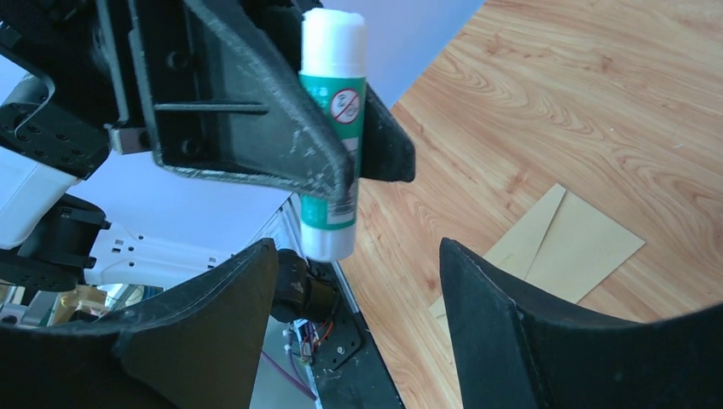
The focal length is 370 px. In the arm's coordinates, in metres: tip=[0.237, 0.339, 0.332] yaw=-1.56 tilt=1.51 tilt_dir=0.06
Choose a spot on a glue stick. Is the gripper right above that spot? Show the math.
Glue stick: at (332, 76)
Spot straight below the gripper: (343, 246)
Error right in the image ≈ 0.045 m, after correcting for the viewing angle (in raw pixels, the point is left of the landing spot)
Error up in the image ≈ 0.014 m
Image right, in the arm's axes = (cos(yaw), sin(yaw)) = (cos(-1.56), sin(-1.56)) = (0.011, -1.000)
Image up, in the arm's axes = (-sin(yaw), cos(yaw)) = (1.000, 0.011)
Move = error right × image right + error up × image up = 0.045 × (0.011, -1.000) + 0.014 × (1.000, 0.011) = (0.014, -0.045) m
Goal = tip + move = (0.237, 0.339) + (0.014, -0.045) = (0.251, 0.294) m
Length of the move = √(0.014² + (-0.045)²) = 0.047 m
Lined up (within 0.02 m)? 0.047 ≥ 0.02, so no
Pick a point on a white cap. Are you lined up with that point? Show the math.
White cap: at (332, 27)
Spot straight below the gripper: (343, 246)
Error right in the image ≈ 0.052 m, after correcting for the viewing angle (in raw pixels, the point is left of the landing spot)
Error up in the image ≈ 0.020 m
Image right, in the arm's axes = (cos(yaw), sin(yaw)) = (cos(-1.56), sin(-1.56)) = (0.011, -1.000)
Image up, in the arm's axes = (-sin(yaw), cos(yaw)) = (1.000, 0.011)
Move = error right × image right + error up × image up = 0.052 × (0.011, -1.000) + 0.020 × (1.000, 0.011) = (0.021, -0.052) m
Goal = tip + move = (0.237, 0.339) + (0.021, -0.052) = (0.258, 0.287) m
Length of the move = √(0.021² + (-0.052)²) = 0.056 m
Lined up (within 0.02 m)? 0.056 ≥ 0.02, so no
